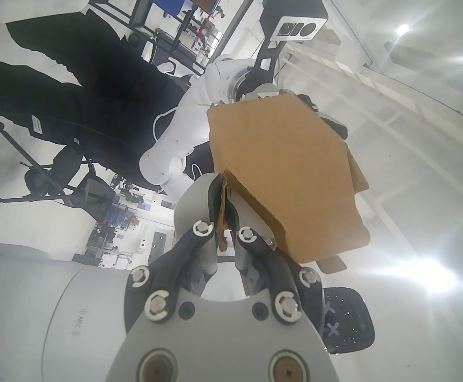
Question: Longest visible extent of the cardboard at pixel column 272, row 149?
Answer: 0.134 metres.

Question: In three-dimensional space, how far apart are the cardboard at pixel column 272, row 149 and the white label at pixel column 37, row 126?
Answer: 0.750 metres.

Question: quick check: the white label at pixel column 37, row 126 or the cardboard at pixel column 272, row 149 closer to cam?
Answer: The cardboard.

